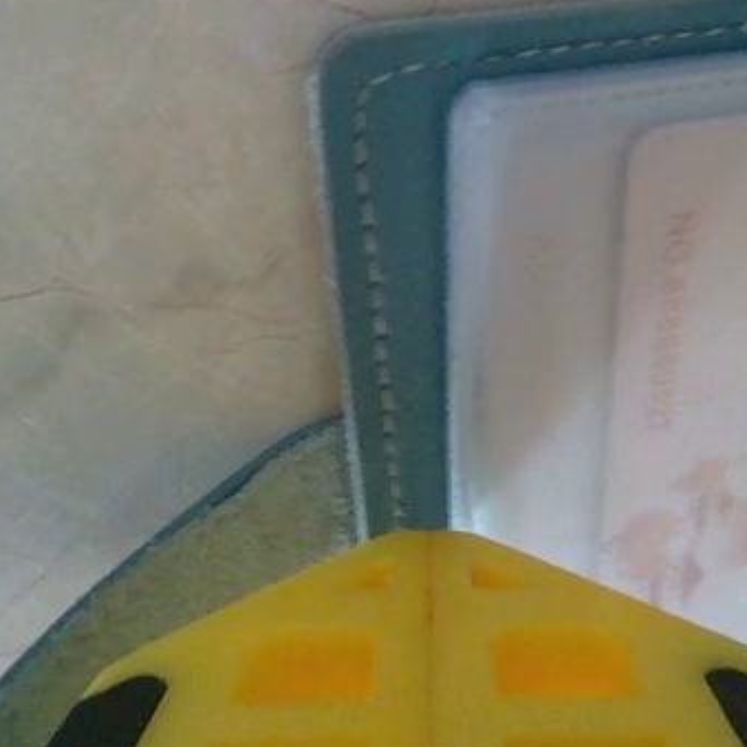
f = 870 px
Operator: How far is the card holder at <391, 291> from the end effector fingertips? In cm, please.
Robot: Approx. 3.4 cm.
